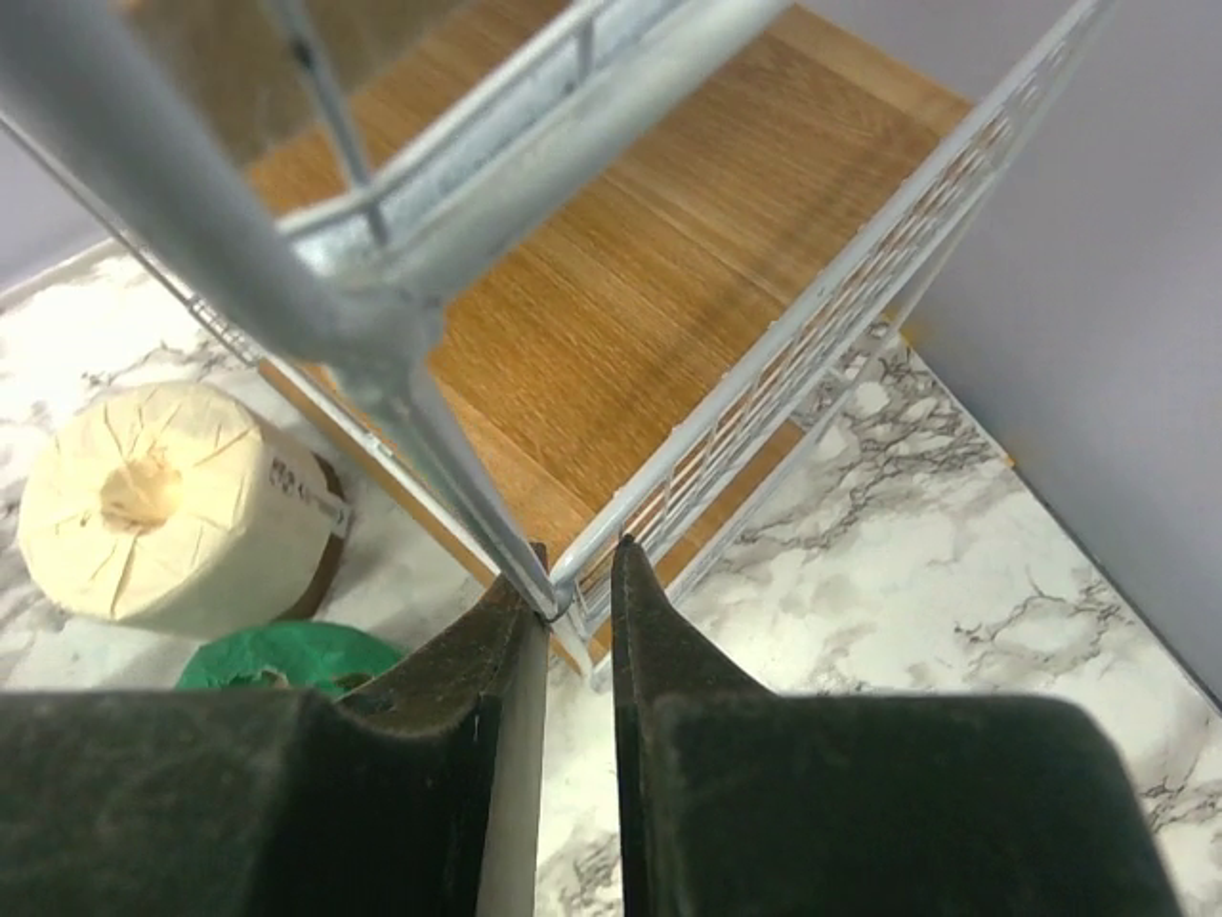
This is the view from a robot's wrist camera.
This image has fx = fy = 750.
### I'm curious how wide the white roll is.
Probably around 13.4 centimetres.

